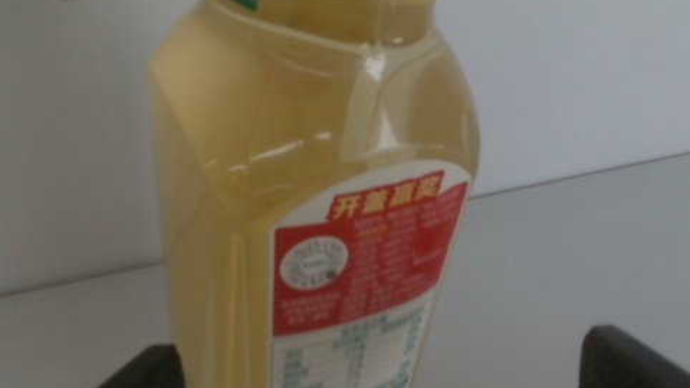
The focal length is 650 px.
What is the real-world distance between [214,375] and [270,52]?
10.9 centimetres

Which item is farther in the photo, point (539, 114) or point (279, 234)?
point (539, 114)

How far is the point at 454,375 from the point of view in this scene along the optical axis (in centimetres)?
24.0

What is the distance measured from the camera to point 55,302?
9.79 inches

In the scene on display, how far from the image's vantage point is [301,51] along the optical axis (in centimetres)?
23.1

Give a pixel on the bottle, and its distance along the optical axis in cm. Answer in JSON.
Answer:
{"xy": [325, 201], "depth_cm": 11.3}

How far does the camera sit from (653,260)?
1.004ft

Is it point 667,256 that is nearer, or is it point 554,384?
point 554,384

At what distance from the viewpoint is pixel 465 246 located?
298 millimetres

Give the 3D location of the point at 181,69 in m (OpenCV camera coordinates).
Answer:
(-0.053, -0.040, 0.217)

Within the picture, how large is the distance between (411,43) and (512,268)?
11.1 cm

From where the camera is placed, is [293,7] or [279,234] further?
[293,7]

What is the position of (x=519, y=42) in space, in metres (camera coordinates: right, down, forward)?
(0.073, -0.064, 0.273)

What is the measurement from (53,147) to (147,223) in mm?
48

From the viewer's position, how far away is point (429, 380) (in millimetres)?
237

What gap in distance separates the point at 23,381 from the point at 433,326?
0.15m

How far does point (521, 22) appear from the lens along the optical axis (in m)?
0.27

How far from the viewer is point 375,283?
5.18 inches
